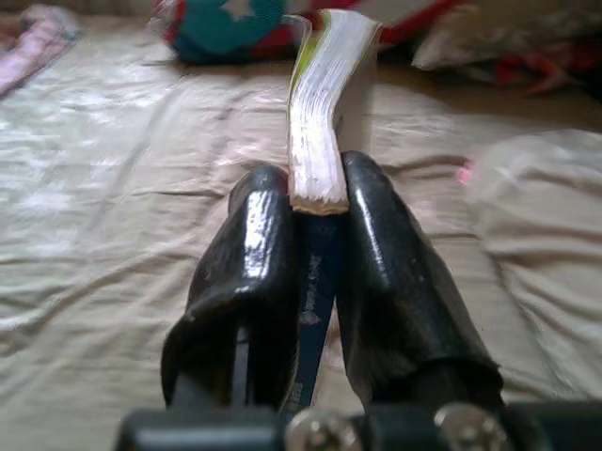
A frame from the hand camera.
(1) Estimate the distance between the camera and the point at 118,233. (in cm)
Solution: 50.0 centimeters
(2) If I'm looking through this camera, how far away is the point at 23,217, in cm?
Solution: 52.4 centimeters
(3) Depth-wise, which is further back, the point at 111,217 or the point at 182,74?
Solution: the point at 182,74
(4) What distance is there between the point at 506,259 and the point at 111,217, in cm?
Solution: 50.7 centimeters
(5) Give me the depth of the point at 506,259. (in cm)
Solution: 41.7 centimeters
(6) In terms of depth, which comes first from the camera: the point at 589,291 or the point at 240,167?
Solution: the point at 589,291
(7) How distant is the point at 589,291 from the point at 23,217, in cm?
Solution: 67.2 centimeters
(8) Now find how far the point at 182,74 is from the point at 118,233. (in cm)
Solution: 53.8 centimeters
